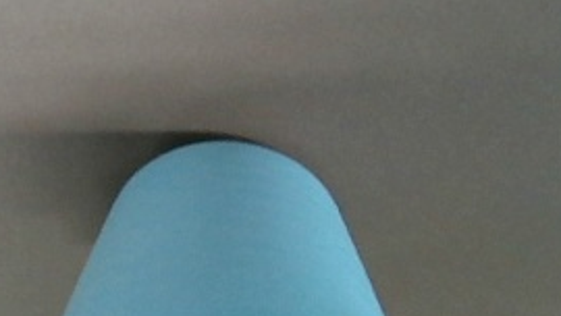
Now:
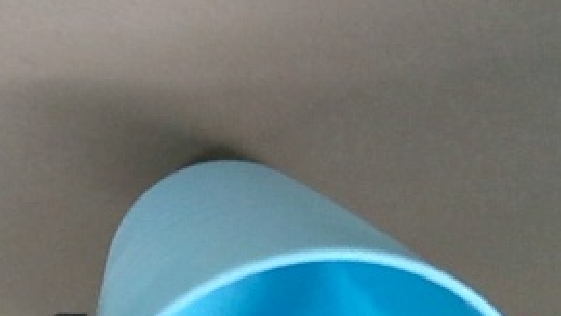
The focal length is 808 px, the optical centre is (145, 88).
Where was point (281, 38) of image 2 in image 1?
out of view
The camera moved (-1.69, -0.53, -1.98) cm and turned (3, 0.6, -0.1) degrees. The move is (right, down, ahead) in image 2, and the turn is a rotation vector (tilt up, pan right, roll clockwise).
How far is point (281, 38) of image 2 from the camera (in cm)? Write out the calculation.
Same point in image 1: out of view, so can't triangulate
Depth by eye ~ 19.0 cm
